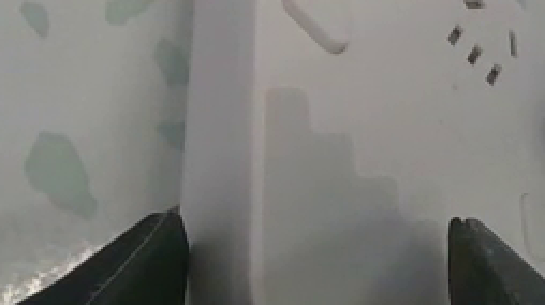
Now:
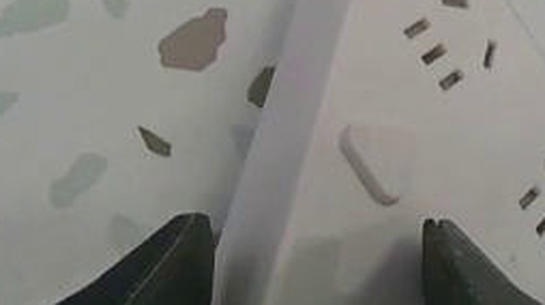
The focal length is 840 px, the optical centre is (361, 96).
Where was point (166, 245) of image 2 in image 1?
on the gripper
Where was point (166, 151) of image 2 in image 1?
out of view
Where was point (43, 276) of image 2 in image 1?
[96, 80]
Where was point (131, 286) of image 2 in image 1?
on the gripper
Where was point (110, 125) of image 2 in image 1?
out of view
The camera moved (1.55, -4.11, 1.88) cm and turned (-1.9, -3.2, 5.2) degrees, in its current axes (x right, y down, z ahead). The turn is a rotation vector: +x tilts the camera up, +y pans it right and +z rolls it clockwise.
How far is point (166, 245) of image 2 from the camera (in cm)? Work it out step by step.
Match in image 1: it moves with the camera, so can't triangulate
Depth by eye ≈ 12.5 cm
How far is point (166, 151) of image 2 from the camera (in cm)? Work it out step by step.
Match in image 1: out of view, so can't triangulate
Depth by eye ≈ 18.6 cm
